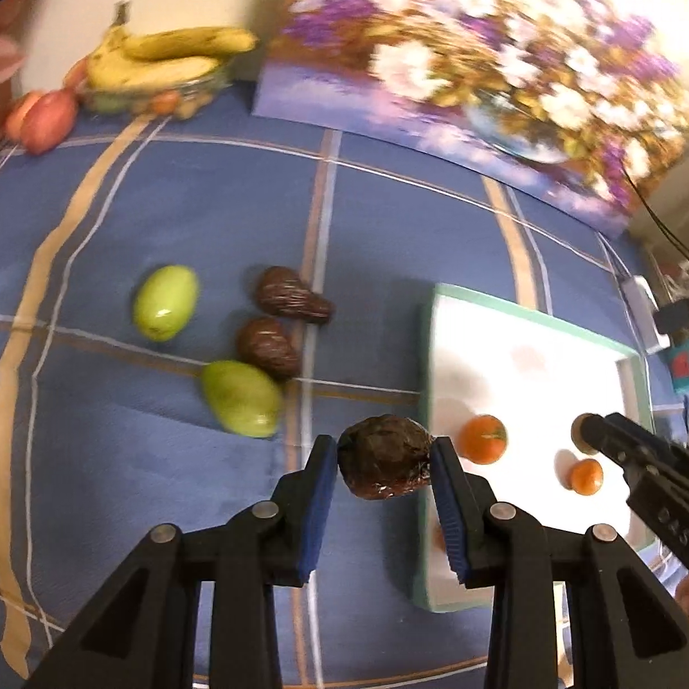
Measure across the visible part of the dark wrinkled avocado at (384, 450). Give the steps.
Physical span ≈ 3.2 cm
Opposite edges: (384, 414), (384, 499)
Span in the image = 499 − 414 = 85 px
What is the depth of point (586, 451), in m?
0.171
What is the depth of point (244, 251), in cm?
23.7
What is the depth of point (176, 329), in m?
0.186
